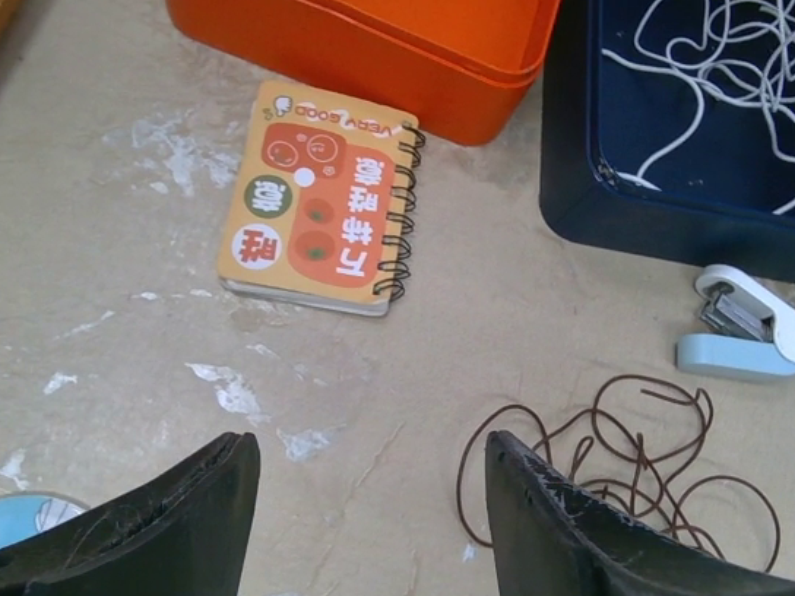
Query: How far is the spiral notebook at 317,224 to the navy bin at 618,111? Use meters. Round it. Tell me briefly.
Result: Close to 0.19 metres.
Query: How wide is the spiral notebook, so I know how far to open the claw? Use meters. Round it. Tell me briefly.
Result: Just about 0.08 metres.
